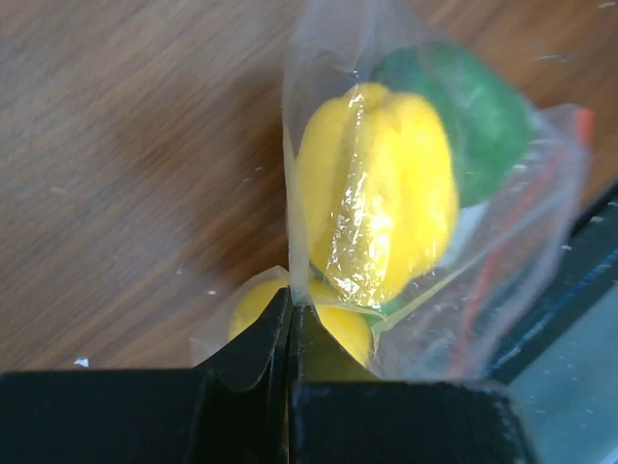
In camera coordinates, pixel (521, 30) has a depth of 0.26 meters.
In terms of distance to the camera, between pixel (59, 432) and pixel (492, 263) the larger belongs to pixel (492, 263).
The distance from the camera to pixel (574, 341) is 0.44 meters.
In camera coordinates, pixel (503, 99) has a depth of 0.26 meters.
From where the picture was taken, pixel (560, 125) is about 0.30 meters away.
